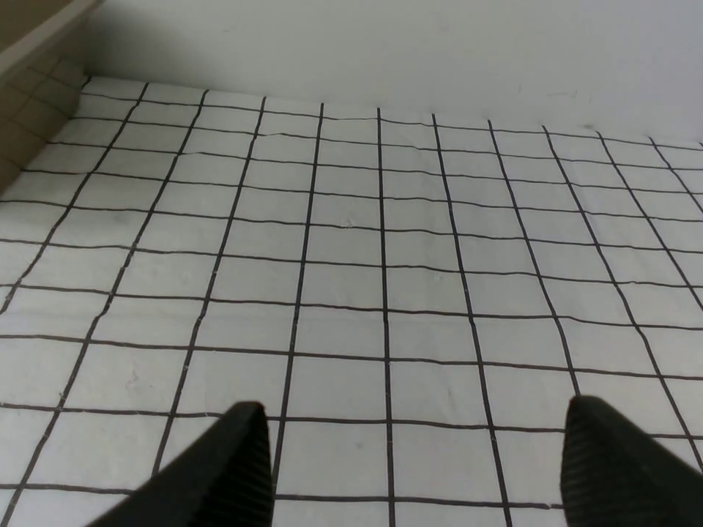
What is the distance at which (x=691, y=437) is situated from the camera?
306mm

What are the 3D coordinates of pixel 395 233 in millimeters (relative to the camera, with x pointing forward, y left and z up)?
(426, -29, 19)

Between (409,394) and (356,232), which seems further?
(356,232)

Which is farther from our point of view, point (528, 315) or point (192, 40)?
point (192, 40)

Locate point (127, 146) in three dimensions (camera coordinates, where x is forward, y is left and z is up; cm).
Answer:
(49.3, 16.0, 8.4)

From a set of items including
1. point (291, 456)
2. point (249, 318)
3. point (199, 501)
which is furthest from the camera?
point (249, 318)

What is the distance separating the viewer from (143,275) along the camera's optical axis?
0.374m

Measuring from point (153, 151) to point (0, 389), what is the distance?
22.8 cm

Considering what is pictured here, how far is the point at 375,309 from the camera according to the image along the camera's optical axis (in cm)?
36.5

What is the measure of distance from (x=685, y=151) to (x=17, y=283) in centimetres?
51.4

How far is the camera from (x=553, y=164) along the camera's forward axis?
521 mm

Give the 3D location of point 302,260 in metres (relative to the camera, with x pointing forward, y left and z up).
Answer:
(0.396, 0.029, 0.001)

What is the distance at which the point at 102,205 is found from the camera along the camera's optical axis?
0.427m

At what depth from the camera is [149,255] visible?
0.389 meters

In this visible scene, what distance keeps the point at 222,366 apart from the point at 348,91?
1.068ft

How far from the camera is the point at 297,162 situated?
49.2 centimetres

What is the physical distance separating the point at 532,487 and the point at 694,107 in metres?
0.425

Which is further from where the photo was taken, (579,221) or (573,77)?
(573,77)

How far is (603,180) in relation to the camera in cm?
50.6

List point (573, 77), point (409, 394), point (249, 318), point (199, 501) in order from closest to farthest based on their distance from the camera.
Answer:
1. point (199, 501)
2. point (409, 394)
3. point (249, 318)
4. point (573, 77)

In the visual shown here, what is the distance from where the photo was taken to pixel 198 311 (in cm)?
35.4

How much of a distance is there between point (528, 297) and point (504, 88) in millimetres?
250

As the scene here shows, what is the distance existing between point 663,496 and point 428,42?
51.2 cm
